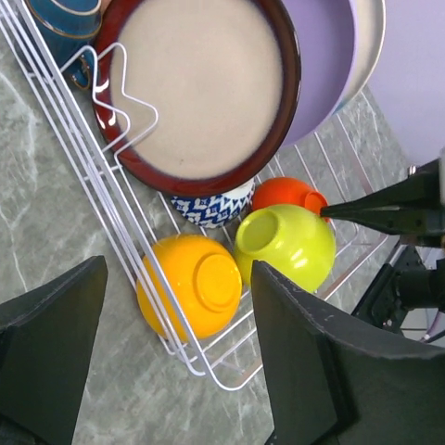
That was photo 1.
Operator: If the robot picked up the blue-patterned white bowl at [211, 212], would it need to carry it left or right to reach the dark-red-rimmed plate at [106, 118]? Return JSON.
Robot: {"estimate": "left"}
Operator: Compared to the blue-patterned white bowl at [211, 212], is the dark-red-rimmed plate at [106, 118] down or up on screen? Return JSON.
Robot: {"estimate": "up"}
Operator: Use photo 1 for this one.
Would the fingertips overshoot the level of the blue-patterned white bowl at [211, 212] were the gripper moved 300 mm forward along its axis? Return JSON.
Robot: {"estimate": true}
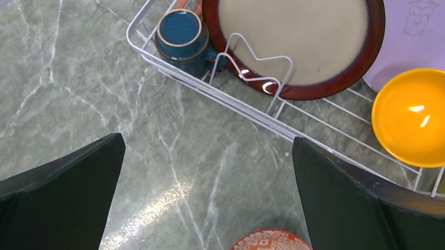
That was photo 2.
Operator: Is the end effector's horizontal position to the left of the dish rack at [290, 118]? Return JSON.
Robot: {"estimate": true}
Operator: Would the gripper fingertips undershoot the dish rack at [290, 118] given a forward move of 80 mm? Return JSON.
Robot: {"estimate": true}
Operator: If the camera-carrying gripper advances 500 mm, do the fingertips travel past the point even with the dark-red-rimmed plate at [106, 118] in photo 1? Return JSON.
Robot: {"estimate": true}
